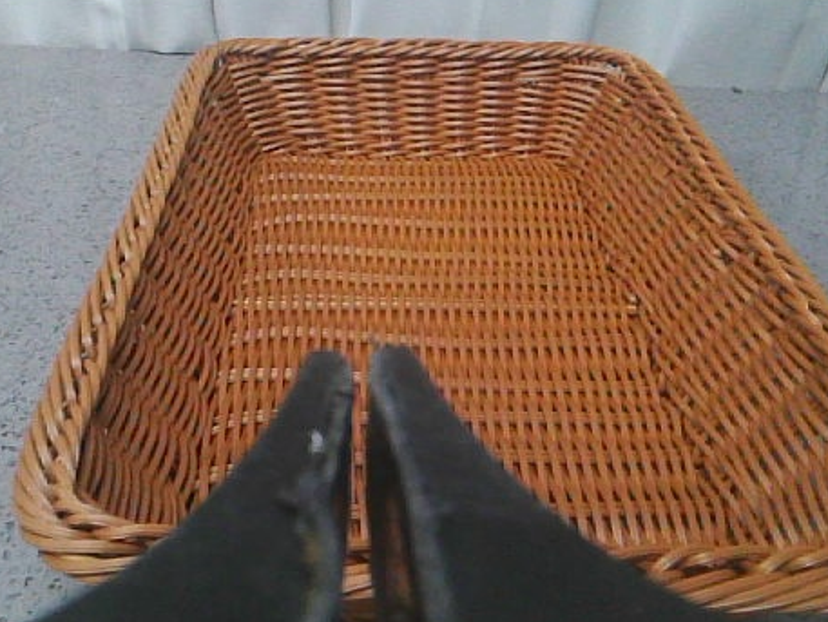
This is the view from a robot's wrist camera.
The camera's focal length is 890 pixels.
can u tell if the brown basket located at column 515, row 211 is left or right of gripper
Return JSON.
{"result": "right"}

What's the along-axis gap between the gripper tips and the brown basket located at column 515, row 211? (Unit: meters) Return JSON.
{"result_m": 0.314}

